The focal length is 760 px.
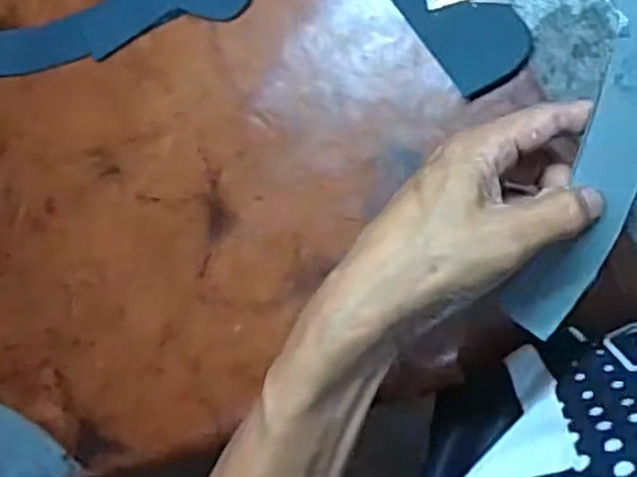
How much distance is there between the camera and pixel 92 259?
0.561m

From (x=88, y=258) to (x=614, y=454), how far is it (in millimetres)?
382

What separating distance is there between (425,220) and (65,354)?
13.78 inches

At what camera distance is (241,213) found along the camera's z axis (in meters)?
0.525

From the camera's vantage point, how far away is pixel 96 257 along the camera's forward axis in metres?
0.560

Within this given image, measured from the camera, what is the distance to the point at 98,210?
557 mm

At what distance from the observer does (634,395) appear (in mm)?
345

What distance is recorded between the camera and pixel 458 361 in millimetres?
492

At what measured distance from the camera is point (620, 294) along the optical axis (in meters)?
0.446

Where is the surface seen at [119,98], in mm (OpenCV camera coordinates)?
(-137, -101, 544)

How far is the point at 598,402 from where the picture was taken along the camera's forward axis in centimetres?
35.0

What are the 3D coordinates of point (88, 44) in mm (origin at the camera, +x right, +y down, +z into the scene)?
(-158, -138, 536)

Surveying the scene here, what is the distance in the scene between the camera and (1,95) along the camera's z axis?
0.572m

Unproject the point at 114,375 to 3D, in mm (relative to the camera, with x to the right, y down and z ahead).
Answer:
(-134, 86, 559)
